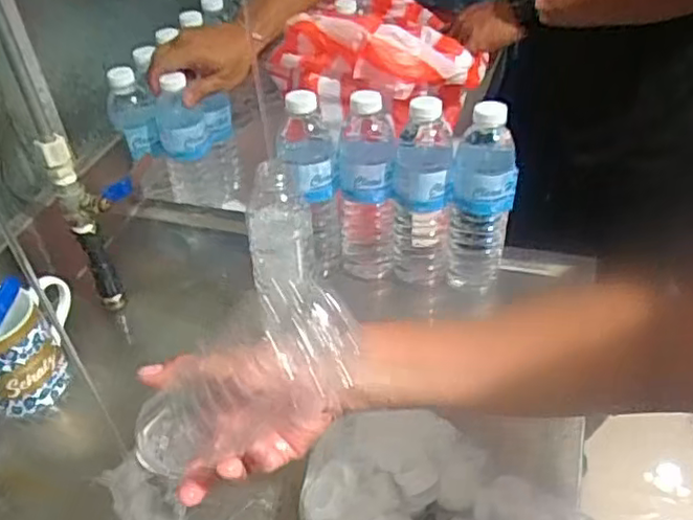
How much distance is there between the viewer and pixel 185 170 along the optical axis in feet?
2.923

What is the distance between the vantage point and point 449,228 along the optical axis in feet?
2.339

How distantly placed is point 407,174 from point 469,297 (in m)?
0.167

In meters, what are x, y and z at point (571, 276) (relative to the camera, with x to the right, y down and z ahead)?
(0.260, 0.021, 0.758)

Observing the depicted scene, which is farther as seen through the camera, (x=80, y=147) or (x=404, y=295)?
(x=80, y=147)

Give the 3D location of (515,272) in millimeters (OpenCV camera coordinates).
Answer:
(194, 16, 754)

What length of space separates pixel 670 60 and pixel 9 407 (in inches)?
36.19

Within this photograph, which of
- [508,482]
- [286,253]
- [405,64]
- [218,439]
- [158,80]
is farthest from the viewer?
[158,80]

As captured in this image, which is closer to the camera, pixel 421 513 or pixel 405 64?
pixel 421 513

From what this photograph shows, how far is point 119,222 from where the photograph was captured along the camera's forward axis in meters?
0.905

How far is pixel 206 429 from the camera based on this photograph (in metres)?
0.408

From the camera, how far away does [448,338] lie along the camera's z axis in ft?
1.408

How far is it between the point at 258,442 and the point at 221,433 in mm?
24

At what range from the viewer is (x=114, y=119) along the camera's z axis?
87.6 cm

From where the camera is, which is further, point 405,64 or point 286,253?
point 405,64

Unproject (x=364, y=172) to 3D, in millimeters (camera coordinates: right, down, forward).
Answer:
(20, -87, 695)

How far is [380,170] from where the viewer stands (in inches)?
27.15

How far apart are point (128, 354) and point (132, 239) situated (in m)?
0.199

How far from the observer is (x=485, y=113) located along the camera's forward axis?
64.6cm

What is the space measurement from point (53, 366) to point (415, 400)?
0.402 meters

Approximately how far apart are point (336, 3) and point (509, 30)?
0.272 metres

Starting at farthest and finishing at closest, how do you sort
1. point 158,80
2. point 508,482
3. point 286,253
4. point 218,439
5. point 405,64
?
point 158,80 > point 405,64 > point 286,253 > point 508,482 > point 218,439

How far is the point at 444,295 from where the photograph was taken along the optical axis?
761 mm
